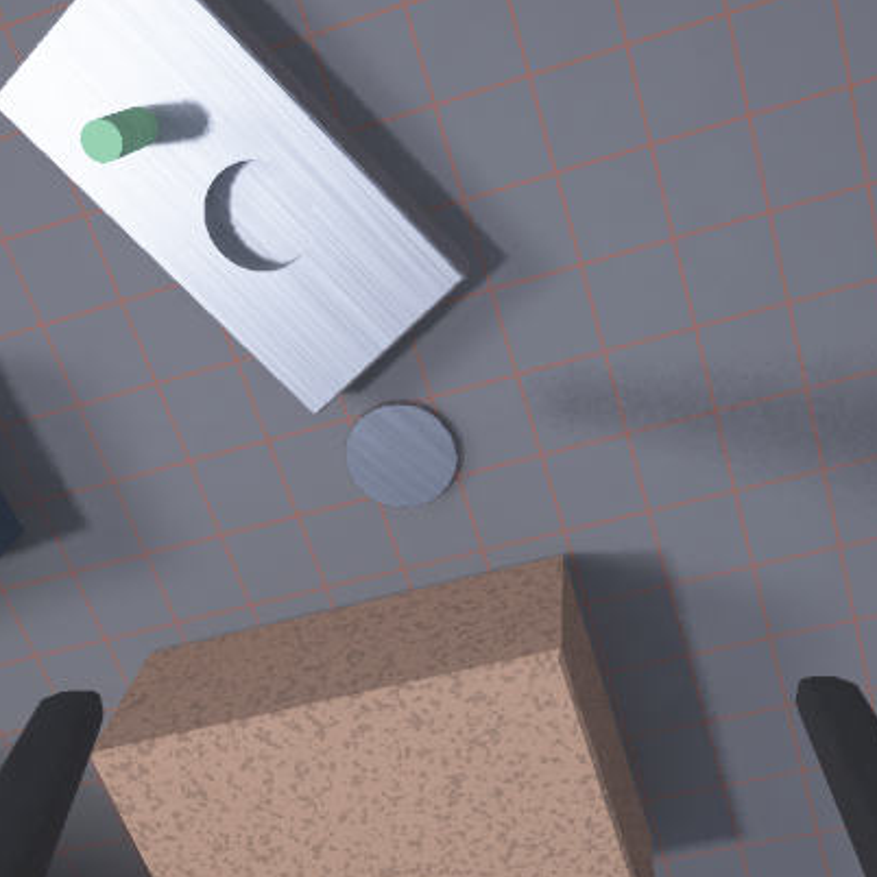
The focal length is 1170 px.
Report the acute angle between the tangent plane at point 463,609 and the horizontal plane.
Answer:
90°.
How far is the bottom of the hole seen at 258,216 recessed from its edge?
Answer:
0.005 m.
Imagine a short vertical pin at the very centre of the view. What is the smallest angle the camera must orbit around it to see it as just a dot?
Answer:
23°.
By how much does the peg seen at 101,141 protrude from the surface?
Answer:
0.015 m.
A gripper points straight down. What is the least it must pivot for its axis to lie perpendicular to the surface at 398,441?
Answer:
0°.
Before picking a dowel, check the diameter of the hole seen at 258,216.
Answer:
0.017 m.
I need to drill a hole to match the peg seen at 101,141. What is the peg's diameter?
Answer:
0.006 m.
